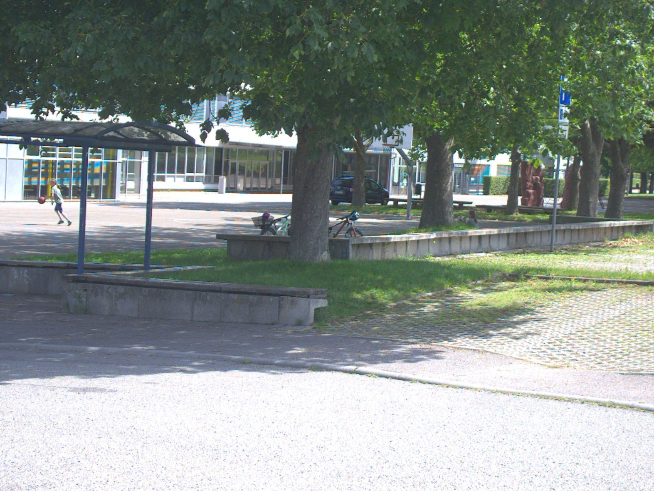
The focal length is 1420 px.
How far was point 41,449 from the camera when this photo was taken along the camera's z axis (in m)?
9.33

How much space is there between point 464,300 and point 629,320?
246cm

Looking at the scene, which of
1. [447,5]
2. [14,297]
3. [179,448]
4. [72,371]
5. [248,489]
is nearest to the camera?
[248,489]

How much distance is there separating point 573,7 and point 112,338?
6.19m

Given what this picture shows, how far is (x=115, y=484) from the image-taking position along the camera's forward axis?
26.4ft

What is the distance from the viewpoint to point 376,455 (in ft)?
29.5

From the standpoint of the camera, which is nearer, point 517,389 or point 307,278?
point 517,389

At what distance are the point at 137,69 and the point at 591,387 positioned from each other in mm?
5732

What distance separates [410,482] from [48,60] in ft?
39.0

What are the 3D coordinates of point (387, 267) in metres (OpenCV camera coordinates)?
(0.81, 0.30, 19.20)

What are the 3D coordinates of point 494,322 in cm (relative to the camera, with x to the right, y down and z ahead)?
(191, 87, 1622)

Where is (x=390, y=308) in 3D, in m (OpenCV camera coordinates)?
(0.77, 0.76, 17.27)

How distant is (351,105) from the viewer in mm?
16789

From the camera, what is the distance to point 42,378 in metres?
12.8

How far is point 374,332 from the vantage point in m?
15.8

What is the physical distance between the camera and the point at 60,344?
15.1 m

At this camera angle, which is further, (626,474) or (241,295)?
(241,295)

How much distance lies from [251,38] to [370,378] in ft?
12.0

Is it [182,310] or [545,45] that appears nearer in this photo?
[182,310]

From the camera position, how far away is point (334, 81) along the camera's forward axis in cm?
1606

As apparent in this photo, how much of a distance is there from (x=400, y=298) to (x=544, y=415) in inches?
285

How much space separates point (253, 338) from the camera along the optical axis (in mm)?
15398

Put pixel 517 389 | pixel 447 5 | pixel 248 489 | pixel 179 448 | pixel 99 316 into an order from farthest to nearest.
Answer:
pixel 99 316 > pixel 447 5 > pixel 517 389 > pixel 179 448 > pixel 248 489
